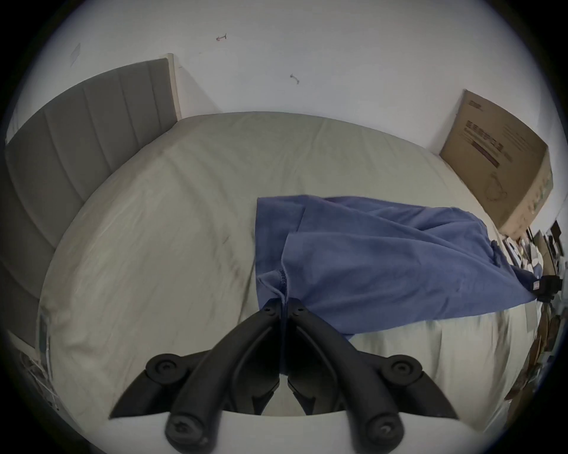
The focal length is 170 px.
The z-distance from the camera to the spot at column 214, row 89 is 58 cm.
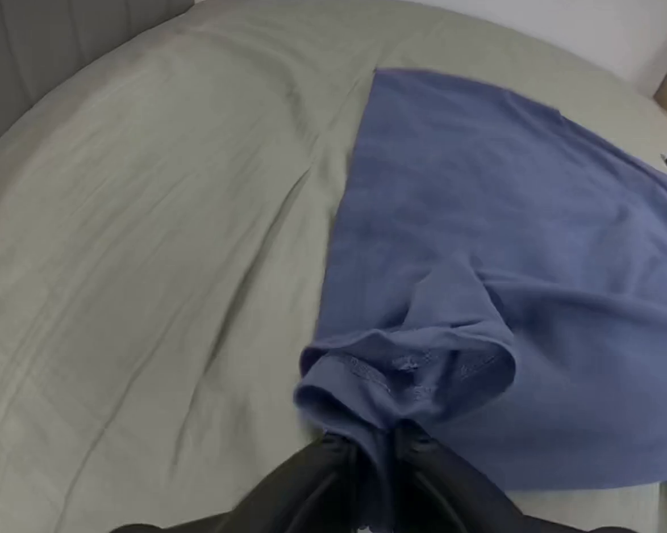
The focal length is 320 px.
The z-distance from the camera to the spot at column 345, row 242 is 17 cm.
